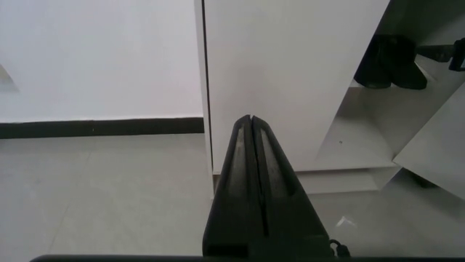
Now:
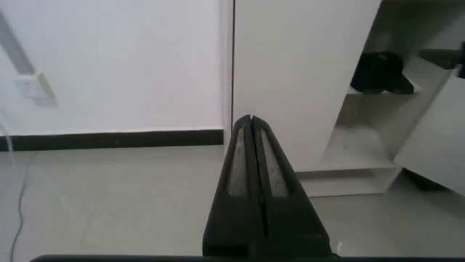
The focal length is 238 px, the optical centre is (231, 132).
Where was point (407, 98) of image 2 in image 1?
[417, 91]
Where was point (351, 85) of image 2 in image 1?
[354, 78]
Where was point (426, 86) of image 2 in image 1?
[441, 80]
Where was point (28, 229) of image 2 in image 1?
out of view
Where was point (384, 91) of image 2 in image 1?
[391, 84]
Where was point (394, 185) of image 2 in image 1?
[393, 182]
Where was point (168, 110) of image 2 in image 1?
[145, 97]
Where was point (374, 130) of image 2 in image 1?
[376, 123]
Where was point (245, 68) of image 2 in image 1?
[218, 59]
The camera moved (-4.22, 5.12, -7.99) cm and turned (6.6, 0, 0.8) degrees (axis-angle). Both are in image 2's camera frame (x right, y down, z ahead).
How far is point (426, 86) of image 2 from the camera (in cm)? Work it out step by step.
Same point in image 1: (441, 80)
Lens distortion: small
Corrected for the turn = (441, 80) rotated by (-6.6, 0, -0.8) degrees = (437, 105)
Parallax in y = 105 - 86 = 19 px
Pixels from centre = 105 - 132 = -27 px
Depth = (focal length × move down - pixels from centre × move ahead) / parallax = (238 × 5.12 - (-27) × (-7.99)) / 19 = (1218.56 - 215.73) / 19 = 1002.83 / 19 = 52.8 cm
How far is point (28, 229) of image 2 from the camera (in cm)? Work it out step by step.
Same point in image 1: out of view, so can't triangulate
Depth ≈ 62.0 cm
